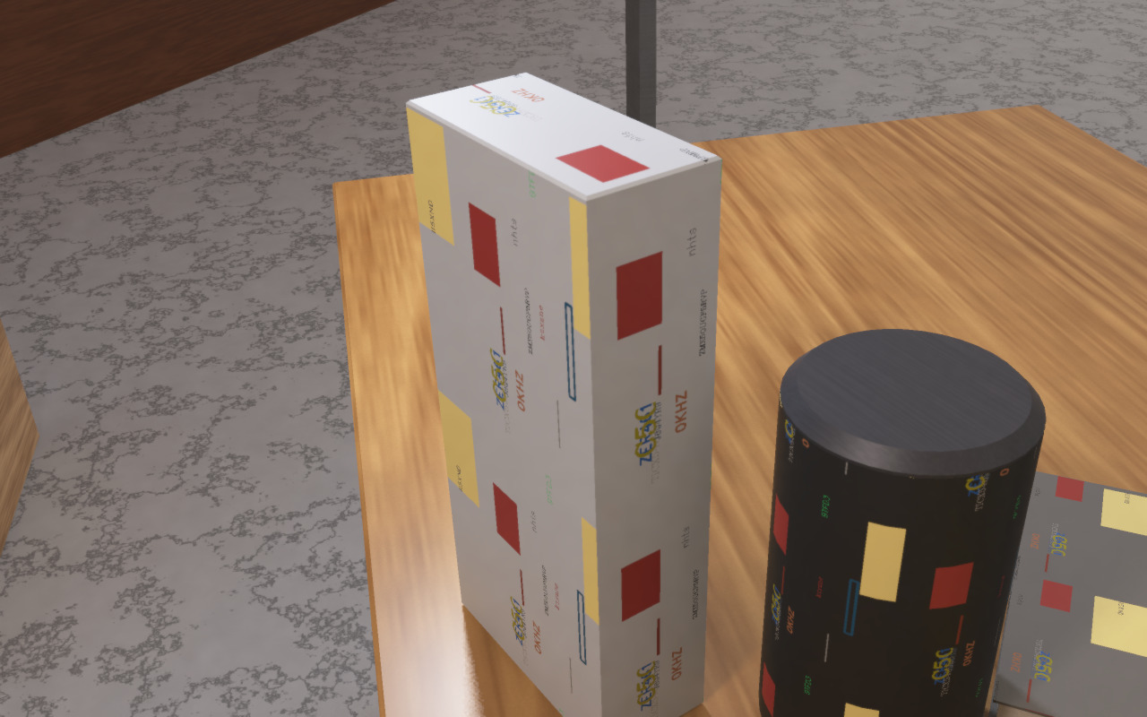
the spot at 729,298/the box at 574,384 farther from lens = spot at 729,298
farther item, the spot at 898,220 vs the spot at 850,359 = spot at 898,220
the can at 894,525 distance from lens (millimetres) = 279
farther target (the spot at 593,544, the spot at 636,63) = spot at 636,63
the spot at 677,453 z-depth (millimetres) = 307
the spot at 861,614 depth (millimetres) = 297
